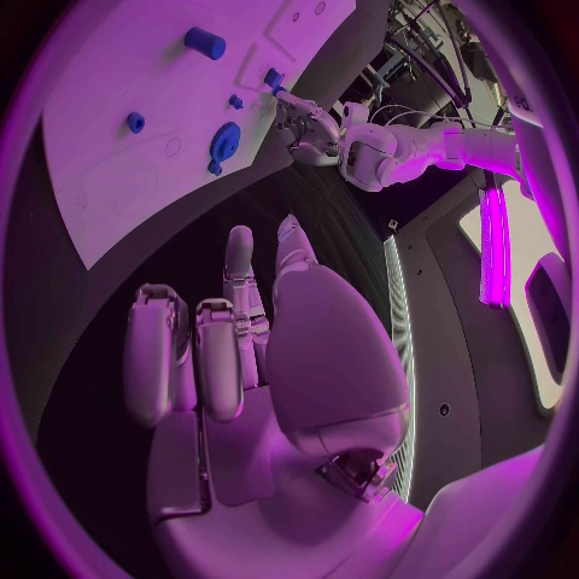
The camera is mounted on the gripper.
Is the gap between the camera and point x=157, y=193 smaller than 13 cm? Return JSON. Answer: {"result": false}
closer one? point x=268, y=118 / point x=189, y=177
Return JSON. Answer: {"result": "point x=189, y=177"}
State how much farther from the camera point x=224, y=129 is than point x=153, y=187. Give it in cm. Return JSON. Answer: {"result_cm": 3.5}
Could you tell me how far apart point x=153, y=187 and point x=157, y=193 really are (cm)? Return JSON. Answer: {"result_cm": 1.4}
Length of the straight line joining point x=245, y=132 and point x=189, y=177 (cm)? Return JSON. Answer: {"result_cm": 13.0}
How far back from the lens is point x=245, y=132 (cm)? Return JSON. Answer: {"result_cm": 25.1}
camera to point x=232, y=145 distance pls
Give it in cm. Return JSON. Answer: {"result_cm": 22.0}
